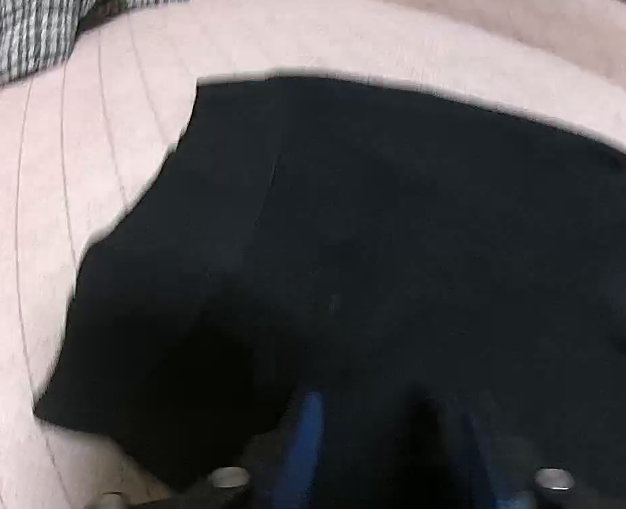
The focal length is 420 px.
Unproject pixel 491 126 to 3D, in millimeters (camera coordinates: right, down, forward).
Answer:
(118, -91, 258)

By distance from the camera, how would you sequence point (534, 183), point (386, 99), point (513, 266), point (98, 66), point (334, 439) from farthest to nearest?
point (98, 66)
point (386, 99)
point (534, 183)
point (513, 266)
point (334, 439)

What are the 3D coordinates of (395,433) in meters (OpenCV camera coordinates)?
(0.026, 0.058, 0.124)

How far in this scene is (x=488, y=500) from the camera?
0.206ft

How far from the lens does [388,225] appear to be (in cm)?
18.5

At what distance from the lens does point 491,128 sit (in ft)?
0.841

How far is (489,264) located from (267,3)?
0.389m

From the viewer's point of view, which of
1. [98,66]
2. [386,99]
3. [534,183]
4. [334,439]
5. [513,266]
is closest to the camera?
[334,439]

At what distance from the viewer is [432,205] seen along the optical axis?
0.651ft

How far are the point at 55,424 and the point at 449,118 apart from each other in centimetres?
27.6

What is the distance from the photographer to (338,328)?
0.147 metres

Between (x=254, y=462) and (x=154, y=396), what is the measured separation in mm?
64

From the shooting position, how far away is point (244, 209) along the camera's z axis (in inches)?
7.29

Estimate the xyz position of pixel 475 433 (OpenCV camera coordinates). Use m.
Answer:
(0.036, 0.041, 0.083)

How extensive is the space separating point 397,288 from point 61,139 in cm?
23.4

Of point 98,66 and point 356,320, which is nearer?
point 356,320

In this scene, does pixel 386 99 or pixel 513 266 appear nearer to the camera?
pixel 513 266

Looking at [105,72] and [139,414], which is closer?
[139,414]

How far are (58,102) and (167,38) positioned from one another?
0.120 metres

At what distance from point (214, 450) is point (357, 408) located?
0.049 metres

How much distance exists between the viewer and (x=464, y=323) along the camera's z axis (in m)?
0.152

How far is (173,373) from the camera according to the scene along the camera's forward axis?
0.440 ft

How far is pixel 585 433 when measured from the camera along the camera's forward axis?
0.122 meters
